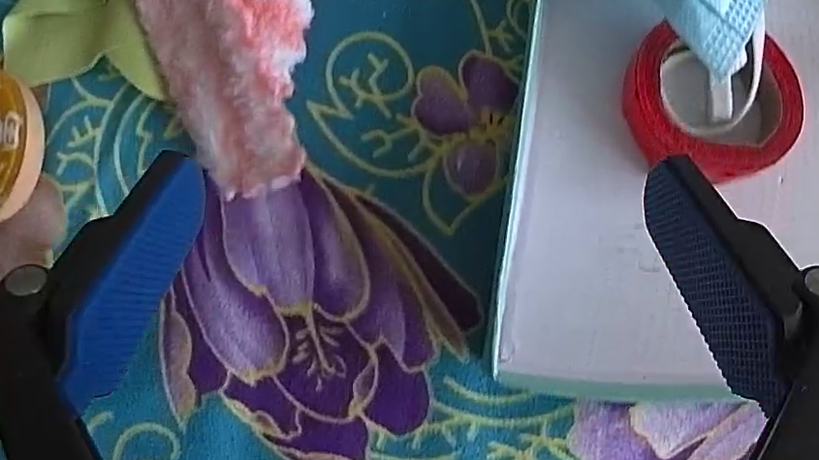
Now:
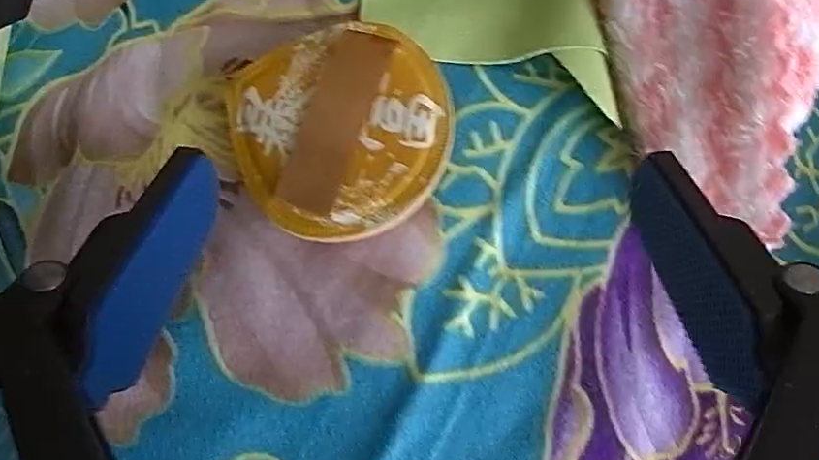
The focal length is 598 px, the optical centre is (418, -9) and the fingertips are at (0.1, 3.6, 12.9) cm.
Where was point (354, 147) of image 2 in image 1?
out of view
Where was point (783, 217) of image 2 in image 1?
[300, 151]
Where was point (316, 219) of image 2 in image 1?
out of view
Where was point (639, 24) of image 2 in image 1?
[153, 14]
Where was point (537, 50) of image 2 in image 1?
[98, 55]
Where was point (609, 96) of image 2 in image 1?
[151, 77]
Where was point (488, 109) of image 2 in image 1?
[82, 108]
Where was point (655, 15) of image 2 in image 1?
[160, 3]
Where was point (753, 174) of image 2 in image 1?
[253, 118]
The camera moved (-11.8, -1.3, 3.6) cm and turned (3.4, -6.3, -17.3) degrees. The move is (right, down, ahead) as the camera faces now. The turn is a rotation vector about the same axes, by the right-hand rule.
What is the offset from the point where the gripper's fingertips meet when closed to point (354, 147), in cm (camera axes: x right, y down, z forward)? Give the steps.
In image 1: out of view, so can't triangulate
Depth ≈ 12.3 cm
Right of the camera = (x − centre x) × depth ÷ focal length = (354 − 418) × 12.3 ÷ 598 = -1.3 cm
Down from the camera = (y − centre y) × depth ÷ focal length = (147 − (-9)) × 12.3 ÷ 598 = 3.2 cm
From the fingertips = (right, down, depth) − fingertips = (-1.3, 3.2, 12.3) − (0.1, 3.6, 12.9) = (-1.4, -0.4, -0.6) cm
Between the fingers? yes
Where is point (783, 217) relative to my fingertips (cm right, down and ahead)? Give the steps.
In image 1: (300, 151)
Lens distortion: too large to triangulate
Depth ≈ 11.9 cm
Right of the camera ≈ 8.9 cm
Down from the camera ≈ 5.6 cm
From the fingertips = (right, down, depth) − fingertips = (8.9, 5.6, 11.9) − (0.1, 3.6, 12.9) = (8.8, 2.0, -1.0) cm
Between the fingers? no
